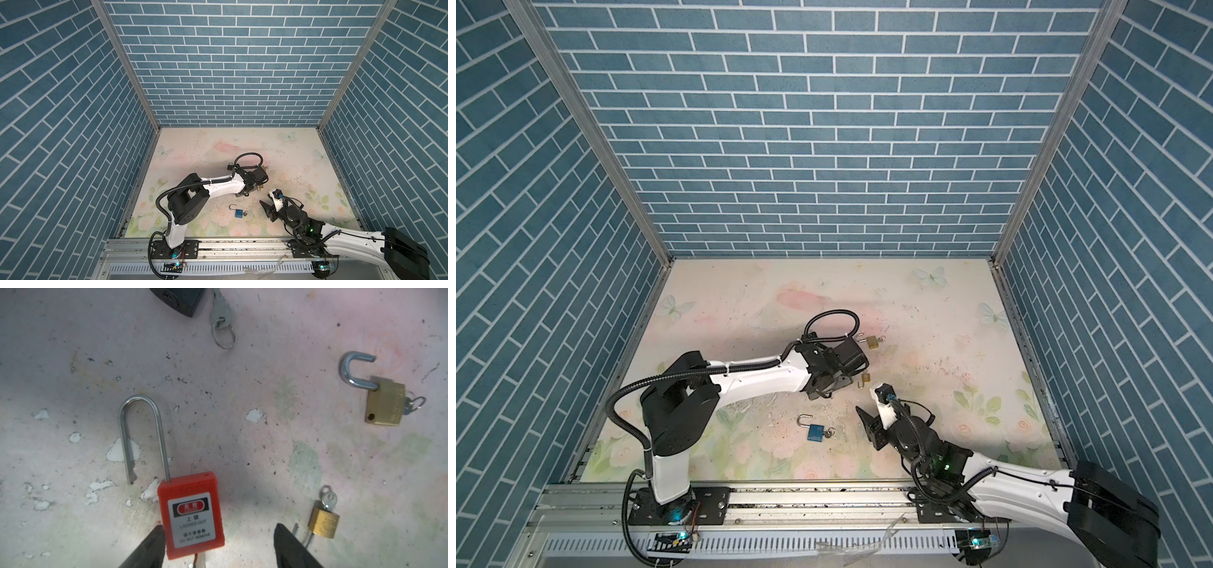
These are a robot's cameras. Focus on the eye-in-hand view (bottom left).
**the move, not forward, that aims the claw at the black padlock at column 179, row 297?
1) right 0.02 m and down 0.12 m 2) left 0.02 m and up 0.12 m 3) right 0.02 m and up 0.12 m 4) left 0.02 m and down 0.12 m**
2

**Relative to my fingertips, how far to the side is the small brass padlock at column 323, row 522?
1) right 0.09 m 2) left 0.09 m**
1

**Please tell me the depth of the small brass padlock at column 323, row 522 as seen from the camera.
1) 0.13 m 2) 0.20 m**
1

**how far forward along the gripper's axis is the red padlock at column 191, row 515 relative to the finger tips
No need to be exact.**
0.01 m

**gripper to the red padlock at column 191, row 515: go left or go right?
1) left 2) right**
1

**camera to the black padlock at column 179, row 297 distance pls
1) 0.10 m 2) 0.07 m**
1

